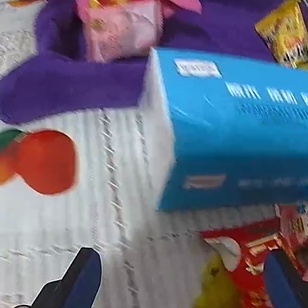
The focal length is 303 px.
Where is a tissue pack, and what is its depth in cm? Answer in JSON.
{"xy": [261, 130], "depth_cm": 16.0}
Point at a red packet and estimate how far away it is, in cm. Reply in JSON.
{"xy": [251, 277], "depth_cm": 15.6}
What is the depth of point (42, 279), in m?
0.145
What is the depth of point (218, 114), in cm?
15.8
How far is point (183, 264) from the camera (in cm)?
17.1
